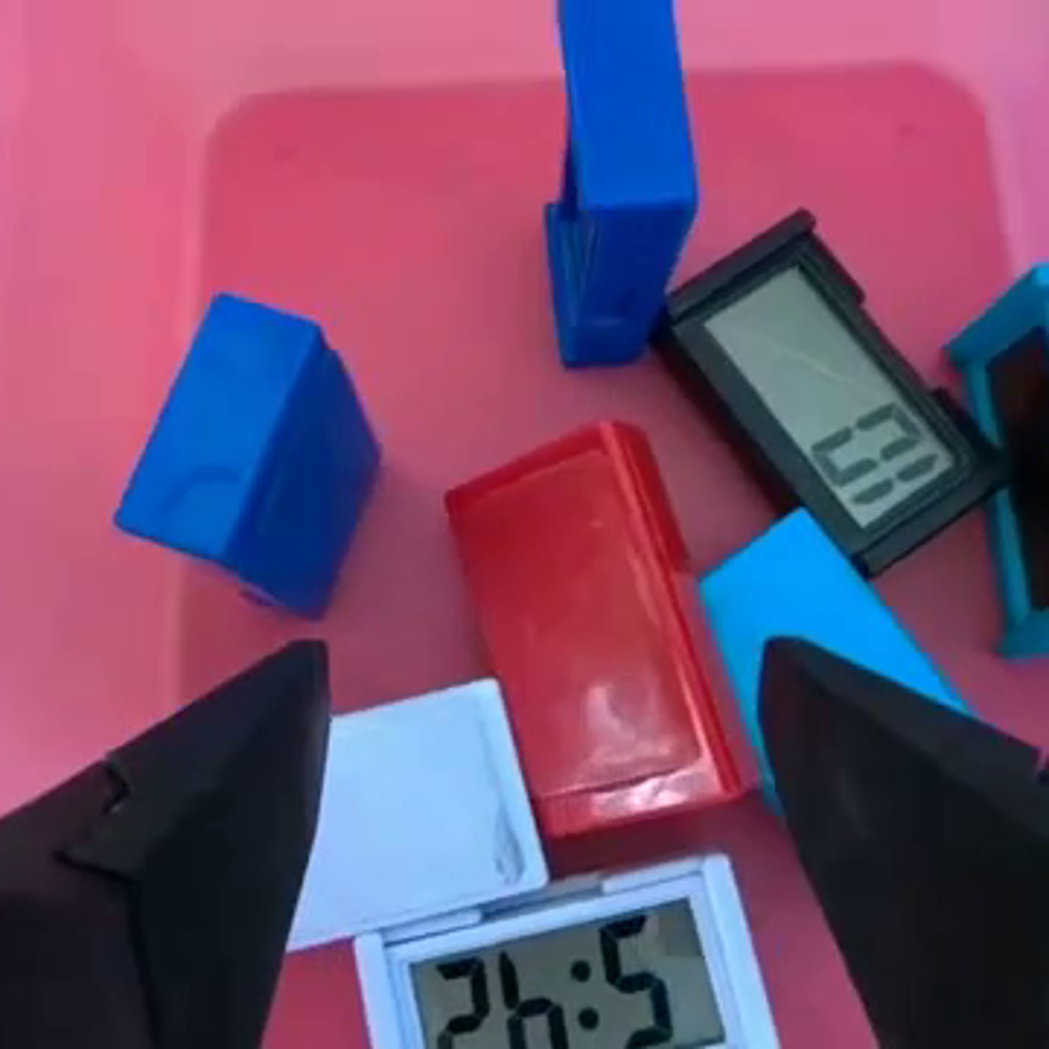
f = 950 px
> Suppose the display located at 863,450 stays put and the red block located at 566,528 gets nudged away from it. Seen from the camera, does the red block located at 566,528 slide left or right?
A. left
B. right
A
> In this frame rotated by 180 degrees, is the display to the right or left of the blue block located at 260,456?
A. left
B. right
A
> For someone standing opposite the camera and facing it, is the red block located at 566,528 to their left or right of the blue block located at 260,456?
A. left
B. right
A
